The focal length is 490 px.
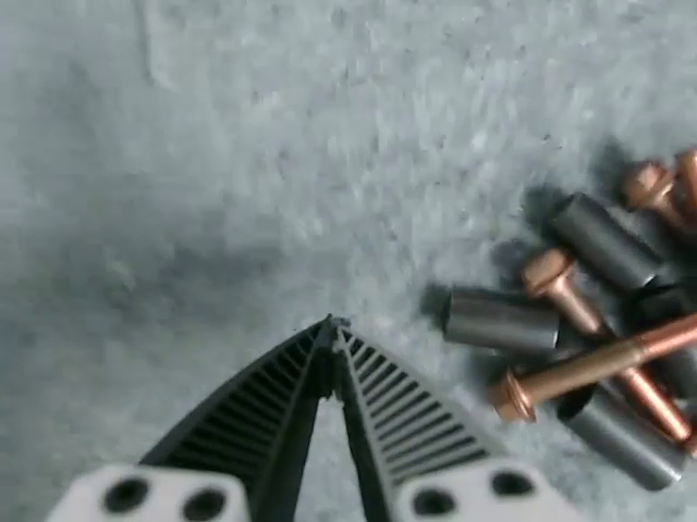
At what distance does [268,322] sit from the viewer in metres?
0.178

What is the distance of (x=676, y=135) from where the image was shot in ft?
0.559

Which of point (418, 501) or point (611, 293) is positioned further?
point (611, 293)

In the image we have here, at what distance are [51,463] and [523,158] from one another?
20.6 cm

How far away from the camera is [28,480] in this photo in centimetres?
18.4

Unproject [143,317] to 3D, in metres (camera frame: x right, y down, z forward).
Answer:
(-0.077, 0.021, 0.184)

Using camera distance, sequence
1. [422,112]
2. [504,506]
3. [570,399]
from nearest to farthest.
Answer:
[504,506], [570,399], [422,112]

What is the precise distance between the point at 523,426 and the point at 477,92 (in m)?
0.118

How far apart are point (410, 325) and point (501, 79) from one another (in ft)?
0.312

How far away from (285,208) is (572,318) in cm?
10.5

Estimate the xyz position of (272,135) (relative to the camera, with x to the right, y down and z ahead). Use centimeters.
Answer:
(-2.9, -4.8, 18.6)

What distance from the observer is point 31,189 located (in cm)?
19.6

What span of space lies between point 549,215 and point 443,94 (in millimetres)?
58

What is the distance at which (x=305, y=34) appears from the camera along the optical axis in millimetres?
190

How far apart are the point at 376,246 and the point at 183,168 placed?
8.0 centimetres

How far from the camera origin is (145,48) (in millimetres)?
198

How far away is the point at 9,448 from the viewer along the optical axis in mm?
186

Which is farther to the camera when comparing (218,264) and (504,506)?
(218,264)

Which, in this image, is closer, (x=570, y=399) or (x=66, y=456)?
(x=570, y=399)

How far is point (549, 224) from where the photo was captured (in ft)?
0.543

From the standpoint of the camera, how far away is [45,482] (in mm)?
183

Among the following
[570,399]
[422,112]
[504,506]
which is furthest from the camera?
[422,112]

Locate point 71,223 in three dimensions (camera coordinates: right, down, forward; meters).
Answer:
(-0.108, -0.015, 0.192)
